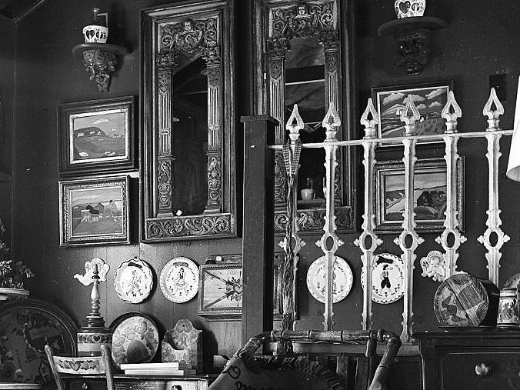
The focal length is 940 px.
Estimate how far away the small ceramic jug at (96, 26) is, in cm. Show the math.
Edge pixels: (95, 8), (95, 43)
True span ~ 22.6 cm
Span in pixels = 43 - 8 = 35 px
Distance from the camera = focal length * true span / span in pixels = 940 * 22.6 / 35 = 607.0 cm
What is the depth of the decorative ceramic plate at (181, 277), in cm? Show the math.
Edge pixels: (180, 256), (179, 303)
True span ~ 28.6 cm
Span in pixels = sqrt((180 - 179)**2 + (303 - 256)**2) = 47 px
Distance from the camera = focal length * true span / span in pixels = 940 * 28.6 / 47 = 572.0 cm
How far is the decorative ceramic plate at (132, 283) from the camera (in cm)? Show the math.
Edge pixels: (135, 257), (135, 304)
True span ~ 29.6 cm
Span in pixels = 304 - 257 = 47 px
Distance from the camera = focal length * true span / span in pixels = 940 * 29.6 / 47 = 592.0 cm
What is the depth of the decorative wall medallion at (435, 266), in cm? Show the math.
Edge pixels: (433, 250), (433, 281)
True span ~ 16.7 cm
Span in pixels = 281 - 250 = 31 px
Distance from the camera = focal length * true span / span in pixels = 940 * 16.7 / 31 = 506.4 cm
